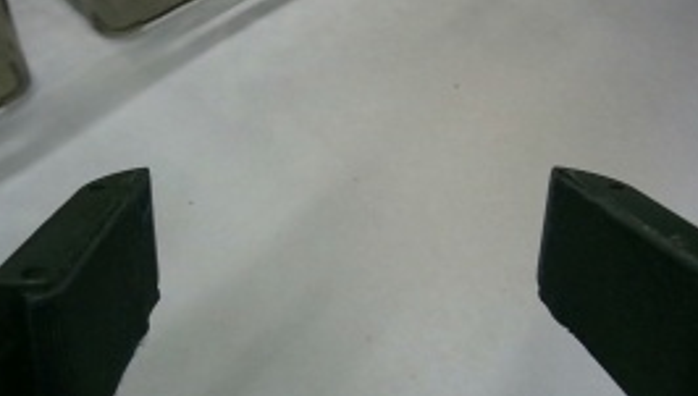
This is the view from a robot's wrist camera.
Question: Let me know the depth of the spot at pixel (x=111, y=321). (Unit: inches)
Answer: 3.1 inches

Question: distance camera the spot at pixel (x=578, y=276)
(Unit: inches)
Answer: 3.7 inches

Question: Depth of the spot at pixel (x=641, y=158) minus depth of the spot at pixel (x=137, y=74) in inches?
Answer: 1.5 inches

Question: Of the spot at pixel (x=686, y=305) and the spot at pixel (x=557, y=116), is the latter farther from the camera?
Answer: yes

Question: Range to the spot at pixel (x=599, y=106) in inches?
Answer: 9.7 inches

Question: Based on this photo, what's the distance between the spot at pixel (x=137, y=74) and the spot at pixel (x=578, y=276) in inches?
Answer: 6.4 inches

Question: dist the spot at pixel (x=557, y=116) to the spot at pixel (x=111, y=321) in inches?
Answer: 8.0 inches

